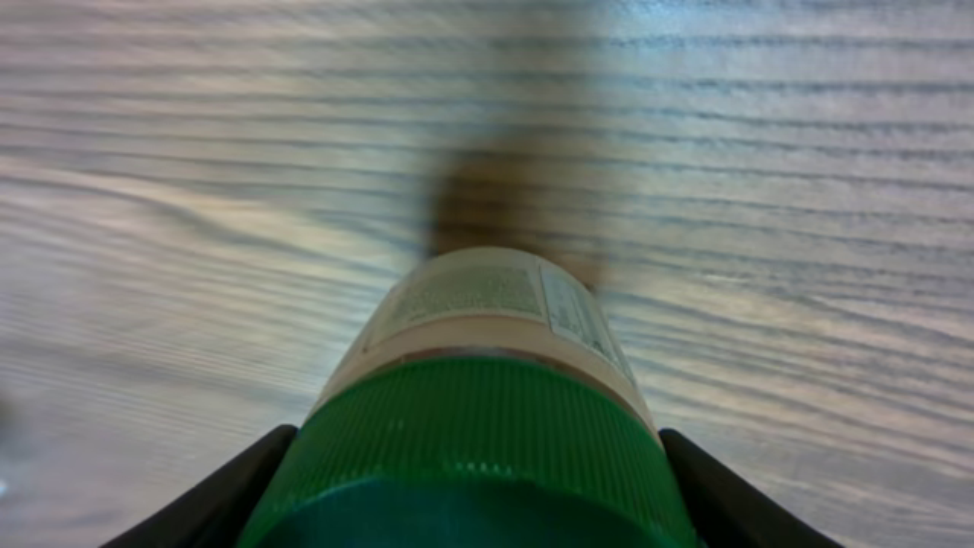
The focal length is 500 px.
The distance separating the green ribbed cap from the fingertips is 3.5cm.
